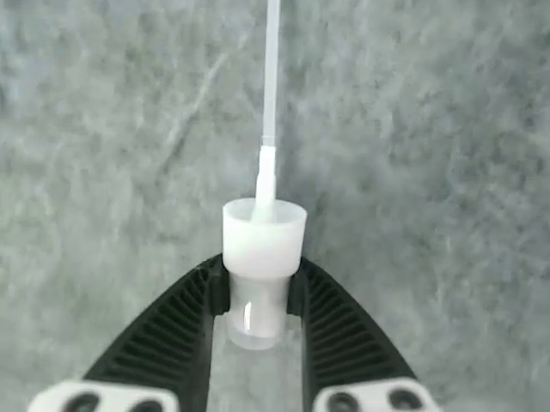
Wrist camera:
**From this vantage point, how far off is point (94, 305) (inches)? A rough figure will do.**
Roughly 5 in

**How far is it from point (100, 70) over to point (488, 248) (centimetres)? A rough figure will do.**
Roughly 13 cm

